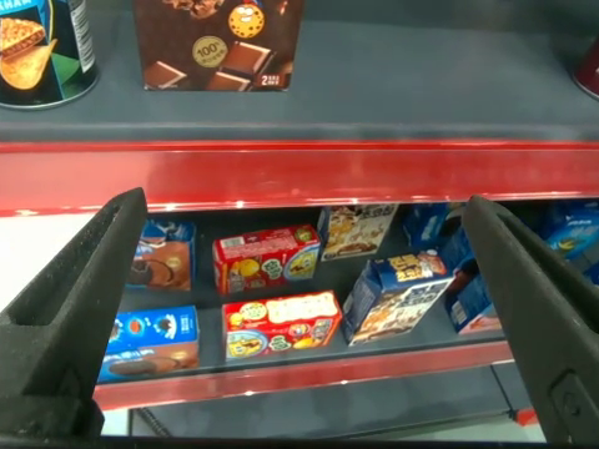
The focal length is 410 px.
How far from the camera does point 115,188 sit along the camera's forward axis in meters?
0.221

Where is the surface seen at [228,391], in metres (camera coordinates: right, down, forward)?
(-0.096, 0.226, 0.545)

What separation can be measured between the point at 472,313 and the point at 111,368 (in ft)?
1.623

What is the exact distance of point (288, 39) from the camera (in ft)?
0.754

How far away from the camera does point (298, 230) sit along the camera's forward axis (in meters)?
0.605

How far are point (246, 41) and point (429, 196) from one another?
15.1cm

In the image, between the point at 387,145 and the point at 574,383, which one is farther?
the point at 387,145

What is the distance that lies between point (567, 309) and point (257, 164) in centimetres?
17.4

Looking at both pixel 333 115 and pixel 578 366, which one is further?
pixel 333 115

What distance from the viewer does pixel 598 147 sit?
0.937 feet

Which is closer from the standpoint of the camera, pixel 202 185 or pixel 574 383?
pixel 574 383

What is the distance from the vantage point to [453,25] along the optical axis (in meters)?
0.353

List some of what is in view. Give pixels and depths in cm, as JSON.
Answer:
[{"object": "red lip", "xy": [247, 168], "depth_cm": 23.4}]

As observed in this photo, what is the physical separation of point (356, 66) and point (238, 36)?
0.098 meters

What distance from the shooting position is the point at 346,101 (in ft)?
0.849

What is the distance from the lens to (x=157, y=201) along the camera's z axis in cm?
23.2

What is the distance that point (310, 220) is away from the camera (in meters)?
0.660

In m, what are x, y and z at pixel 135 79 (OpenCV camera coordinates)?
(-0.098, -0.087, 0.239)
